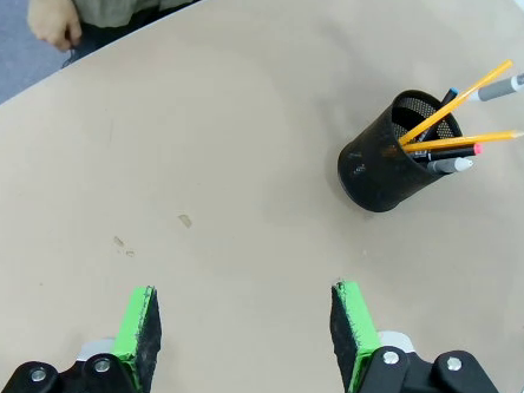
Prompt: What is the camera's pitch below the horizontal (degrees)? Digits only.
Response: 64

